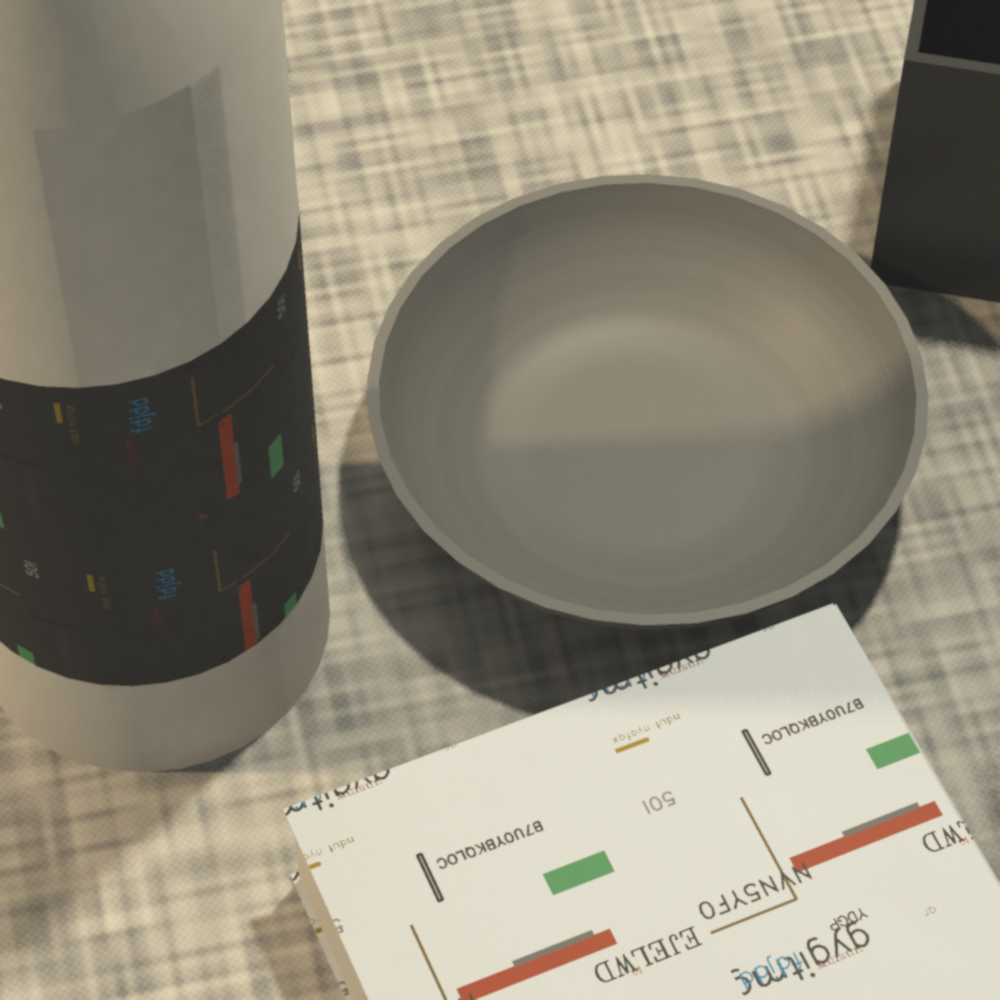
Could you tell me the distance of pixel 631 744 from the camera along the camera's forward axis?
718mm

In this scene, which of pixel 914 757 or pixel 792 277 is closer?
pixel 914 757

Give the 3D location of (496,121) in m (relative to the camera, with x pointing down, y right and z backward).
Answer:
(-0.106, -0.001, -0.870)

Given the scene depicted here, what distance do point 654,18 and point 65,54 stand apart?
1.195 feet

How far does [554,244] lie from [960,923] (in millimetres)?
223

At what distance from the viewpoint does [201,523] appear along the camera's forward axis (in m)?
0.67

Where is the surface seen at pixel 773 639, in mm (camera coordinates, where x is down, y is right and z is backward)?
(33, 65, -734)

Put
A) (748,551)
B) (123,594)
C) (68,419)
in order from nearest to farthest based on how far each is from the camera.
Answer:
(68,419) → (123,594) → (748,551)

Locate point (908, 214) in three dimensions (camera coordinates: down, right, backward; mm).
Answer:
(-74, 107, -812)

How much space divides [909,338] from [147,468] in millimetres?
226

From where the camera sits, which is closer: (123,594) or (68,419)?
(68,419)

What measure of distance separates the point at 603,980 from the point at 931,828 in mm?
84

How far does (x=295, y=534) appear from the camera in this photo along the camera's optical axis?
2.330 feet

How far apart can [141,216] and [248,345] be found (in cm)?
5.9

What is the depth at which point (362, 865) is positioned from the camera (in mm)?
700

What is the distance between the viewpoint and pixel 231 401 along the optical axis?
647 millimetres

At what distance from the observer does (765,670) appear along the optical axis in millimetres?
729

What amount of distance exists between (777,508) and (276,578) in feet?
0.48

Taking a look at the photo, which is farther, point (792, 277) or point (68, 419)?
point (792, 277)

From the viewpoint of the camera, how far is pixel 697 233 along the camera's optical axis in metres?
0.82

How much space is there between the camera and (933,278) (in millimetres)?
831

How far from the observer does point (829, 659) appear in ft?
2.40

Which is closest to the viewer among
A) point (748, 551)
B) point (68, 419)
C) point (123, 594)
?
point (68, 419)
